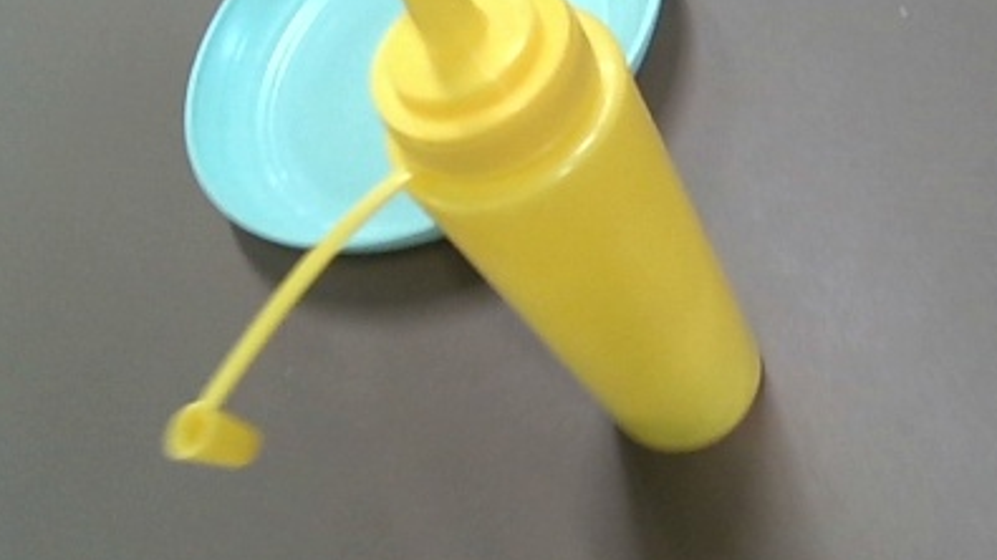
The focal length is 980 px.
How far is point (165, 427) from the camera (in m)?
0.342
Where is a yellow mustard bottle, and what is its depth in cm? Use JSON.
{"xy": [526, 145], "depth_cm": 16.0}
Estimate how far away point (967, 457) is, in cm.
25.2
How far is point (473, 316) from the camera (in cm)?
32.3
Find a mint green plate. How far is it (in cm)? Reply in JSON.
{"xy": [281, 122], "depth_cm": 38.7}
